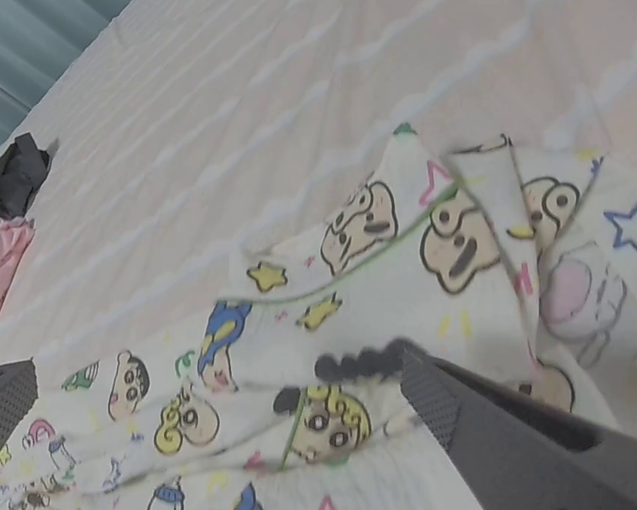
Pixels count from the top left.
Looking at this photo, is the surface at (x=295, y=238) or the surface at (x=557, y=174) farther from where the picture was taken? Tell me briefly.
The farther one is the surface at (x=295, y=238).

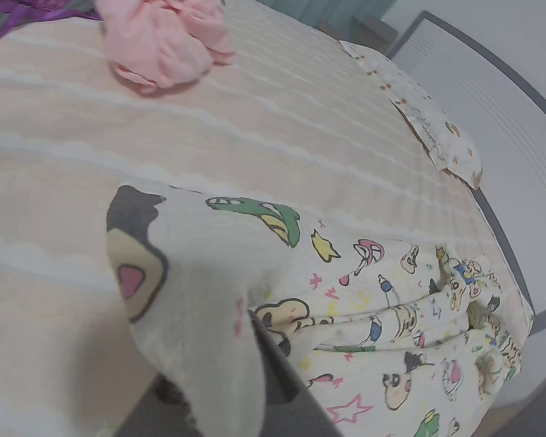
Looking at this photo, is the surface at (x=399, y=91) or the surface at (x=171, y=10) farther from where the picture was taken? Tell me briefly.
The farther one is the surface at (x=399, y=91).

